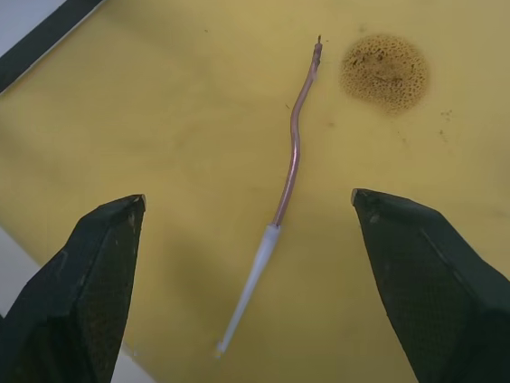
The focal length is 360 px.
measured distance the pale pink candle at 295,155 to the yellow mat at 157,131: 6 cm
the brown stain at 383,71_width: 4 cm
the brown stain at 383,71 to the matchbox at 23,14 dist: 17 cm
